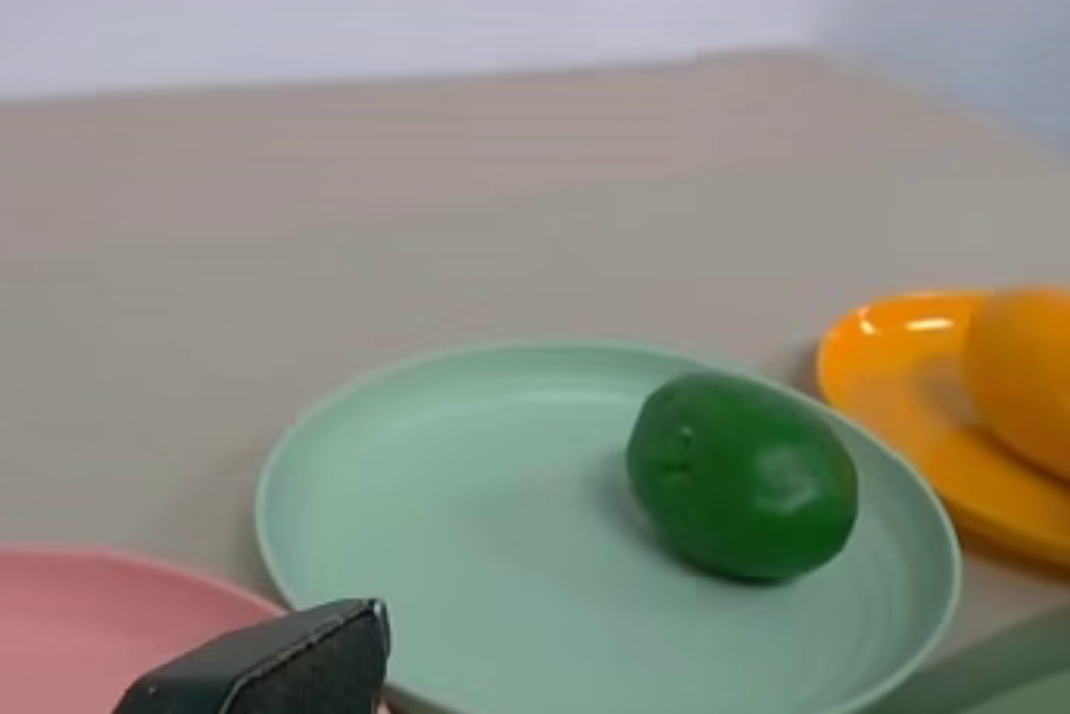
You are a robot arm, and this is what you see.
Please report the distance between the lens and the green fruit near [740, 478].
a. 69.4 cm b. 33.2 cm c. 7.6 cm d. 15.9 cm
b. 33.2 cm
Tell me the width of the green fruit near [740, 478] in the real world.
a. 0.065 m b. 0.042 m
a. 0.065 m
